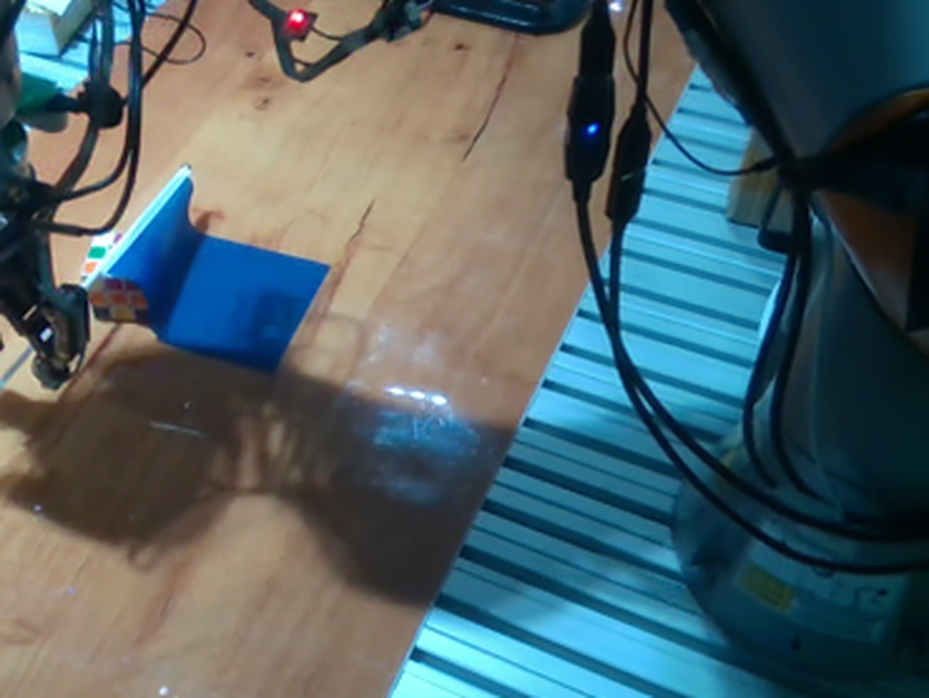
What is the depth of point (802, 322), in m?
0.70
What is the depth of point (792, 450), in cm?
69.1
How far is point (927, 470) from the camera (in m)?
0.65
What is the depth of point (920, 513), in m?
0.66
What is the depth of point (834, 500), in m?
0.68
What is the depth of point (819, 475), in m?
0.68
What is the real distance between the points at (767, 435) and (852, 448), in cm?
5.7
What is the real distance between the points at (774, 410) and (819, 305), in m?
0.07
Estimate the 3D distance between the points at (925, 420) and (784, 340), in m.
0.09
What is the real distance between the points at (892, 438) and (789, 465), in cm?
6.2
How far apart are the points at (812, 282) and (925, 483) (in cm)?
13.2
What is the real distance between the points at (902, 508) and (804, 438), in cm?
6.5
